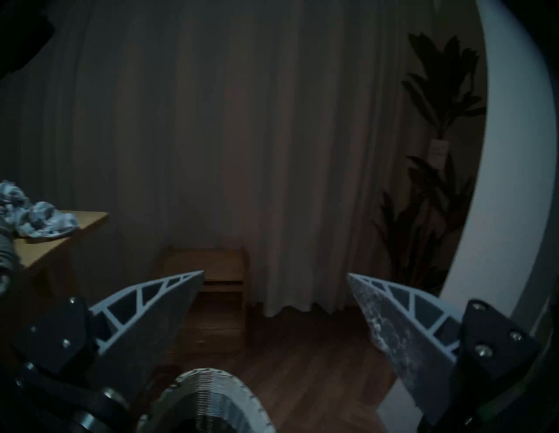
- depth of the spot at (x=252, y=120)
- Approx. 97.4 cm
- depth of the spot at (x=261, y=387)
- Approx. 81.2 cm
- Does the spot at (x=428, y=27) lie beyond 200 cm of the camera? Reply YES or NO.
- NO
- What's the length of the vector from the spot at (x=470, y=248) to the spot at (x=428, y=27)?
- Approx. 135.1 cm
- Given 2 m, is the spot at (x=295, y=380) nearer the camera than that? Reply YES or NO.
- YES
